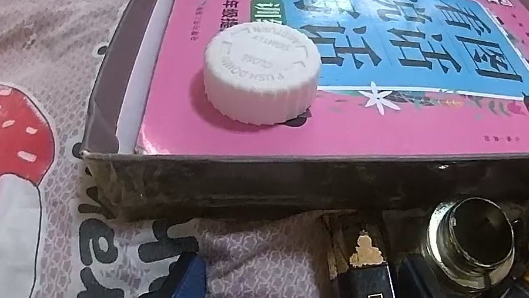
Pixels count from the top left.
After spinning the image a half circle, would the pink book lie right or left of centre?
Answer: Left
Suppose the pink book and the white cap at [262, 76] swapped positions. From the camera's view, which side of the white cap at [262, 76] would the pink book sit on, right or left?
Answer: Left
